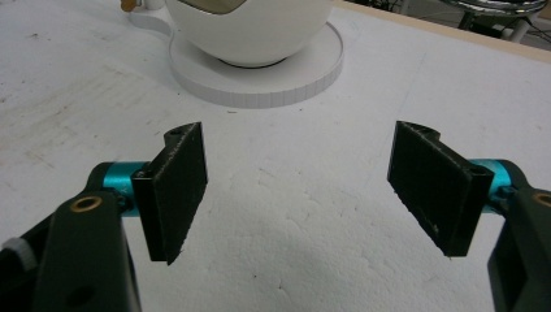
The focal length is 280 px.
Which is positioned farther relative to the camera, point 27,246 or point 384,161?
point 384,161

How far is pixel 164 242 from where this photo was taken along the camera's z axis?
0.252 feet

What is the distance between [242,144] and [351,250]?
0.10 metres

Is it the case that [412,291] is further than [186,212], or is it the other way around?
[412,291]

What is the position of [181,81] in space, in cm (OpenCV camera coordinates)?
(-8.0, -6.4, 24.1)

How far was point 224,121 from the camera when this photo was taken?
0.22 metres

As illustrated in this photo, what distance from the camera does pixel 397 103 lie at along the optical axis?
0.23m

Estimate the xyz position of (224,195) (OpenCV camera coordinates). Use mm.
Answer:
(-31, 25, 174)

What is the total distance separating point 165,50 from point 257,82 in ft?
0.40

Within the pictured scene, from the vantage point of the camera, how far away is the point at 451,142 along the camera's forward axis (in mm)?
205

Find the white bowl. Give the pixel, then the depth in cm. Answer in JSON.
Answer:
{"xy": [251, 29], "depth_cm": 18.6}

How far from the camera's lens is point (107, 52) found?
279mm

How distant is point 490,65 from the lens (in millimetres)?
270

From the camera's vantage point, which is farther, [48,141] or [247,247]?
[48,141]

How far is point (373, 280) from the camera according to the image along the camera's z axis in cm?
14.2

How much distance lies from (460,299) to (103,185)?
0.16 m

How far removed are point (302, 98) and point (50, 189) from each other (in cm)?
18.5

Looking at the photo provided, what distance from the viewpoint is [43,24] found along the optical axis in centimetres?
31.8
